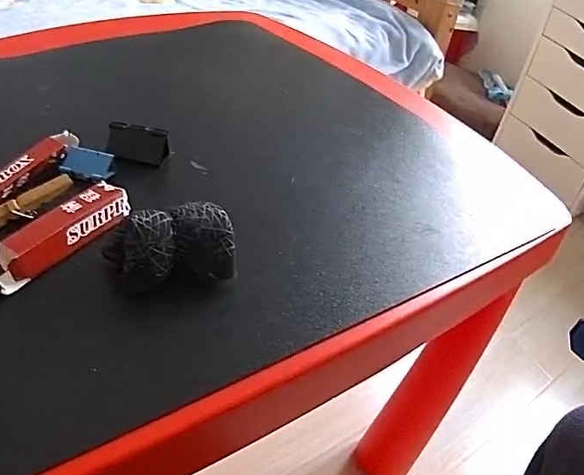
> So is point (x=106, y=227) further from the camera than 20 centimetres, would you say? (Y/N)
Y
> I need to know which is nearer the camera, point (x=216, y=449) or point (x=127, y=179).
point (x=216, y=449)
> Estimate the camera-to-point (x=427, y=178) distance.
41.0 centimetres
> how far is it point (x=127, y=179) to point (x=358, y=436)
57.4 centimetres
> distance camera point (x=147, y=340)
23.1 centimetres
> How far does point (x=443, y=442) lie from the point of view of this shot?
77.6 centimetres
